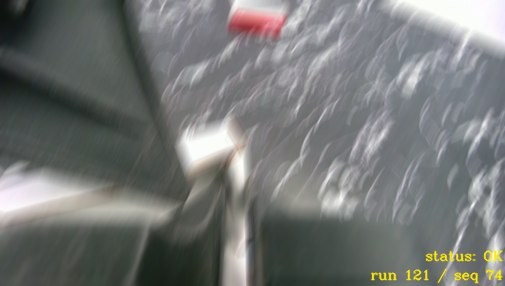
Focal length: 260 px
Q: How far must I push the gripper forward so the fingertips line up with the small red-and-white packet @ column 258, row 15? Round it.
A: Around 26 cm.
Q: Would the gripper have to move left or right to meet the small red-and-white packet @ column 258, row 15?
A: Right.
